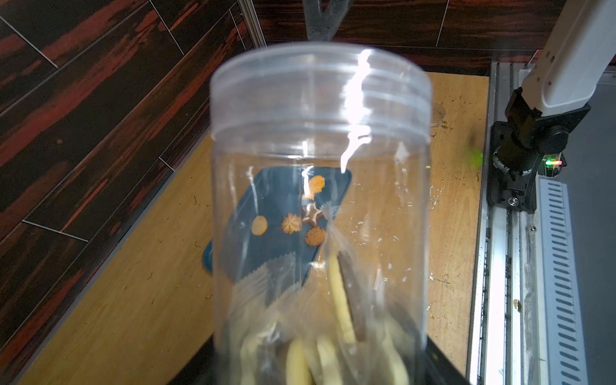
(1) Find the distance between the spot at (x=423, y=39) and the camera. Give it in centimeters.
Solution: roughly 58.8 centimeters
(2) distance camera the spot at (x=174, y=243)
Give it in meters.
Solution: roughly 0.475 meters
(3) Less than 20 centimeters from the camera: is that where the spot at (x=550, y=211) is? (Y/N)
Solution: N
